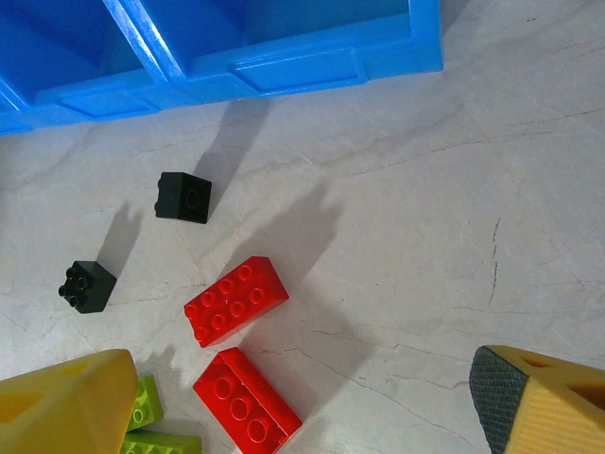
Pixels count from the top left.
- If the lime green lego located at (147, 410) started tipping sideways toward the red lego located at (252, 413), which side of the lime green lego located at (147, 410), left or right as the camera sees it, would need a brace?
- Right.
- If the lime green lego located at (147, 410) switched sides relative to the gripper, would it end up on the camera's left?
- No.
